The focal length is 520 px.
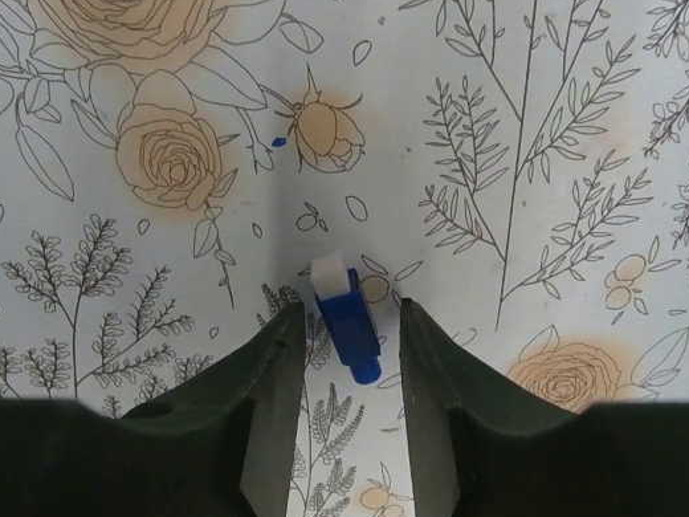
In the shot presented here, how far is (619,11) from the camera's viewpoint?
11.9cm

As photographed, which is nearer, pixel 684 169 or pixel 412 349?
pixel 412 349

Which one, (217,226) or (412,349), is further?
(217,226)

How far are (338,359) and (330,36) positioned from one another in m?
0.093

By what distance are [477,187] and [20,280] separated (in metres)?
0.127

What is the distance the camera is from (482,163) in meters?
0.135

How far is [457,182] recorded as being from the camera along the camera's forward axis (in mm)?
137

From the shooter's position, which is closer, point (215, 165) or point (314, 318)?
point (215, 165)

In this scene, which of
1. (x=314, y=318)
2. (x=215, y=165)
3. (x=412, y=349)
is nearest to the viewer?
(x=412, y=349)

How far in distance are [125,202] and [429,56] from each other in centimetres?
8.5

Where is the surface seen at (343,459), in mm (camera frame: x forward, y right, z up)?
(181, 0, -69)

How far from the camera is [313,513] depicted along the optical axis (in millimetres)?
193

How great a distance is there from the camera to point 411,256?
0.146 meters

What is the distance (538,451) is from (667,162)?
0.413ft

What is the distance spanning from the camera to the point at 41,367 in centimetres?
15.7

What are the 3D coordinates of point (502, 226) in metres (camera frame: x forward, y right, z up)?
(0.143, 0.044, 0.009)

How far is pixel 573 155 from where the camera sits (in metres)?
0.135

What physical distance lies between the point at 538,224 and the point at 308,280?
0.066 metres

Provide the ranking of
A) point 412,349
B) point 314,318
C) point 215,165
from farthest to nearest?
point 314,318 > point 215,165 > point 412,349

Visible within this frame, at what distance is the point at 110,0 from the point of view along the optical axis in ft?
0.371

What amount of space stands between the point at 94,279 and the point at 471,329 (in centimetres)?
11.0

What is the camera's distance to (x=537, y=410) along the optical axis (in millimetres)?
73

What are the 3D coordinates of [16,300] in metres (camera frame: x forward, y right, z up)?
(0.146, -0.091, -0.012)
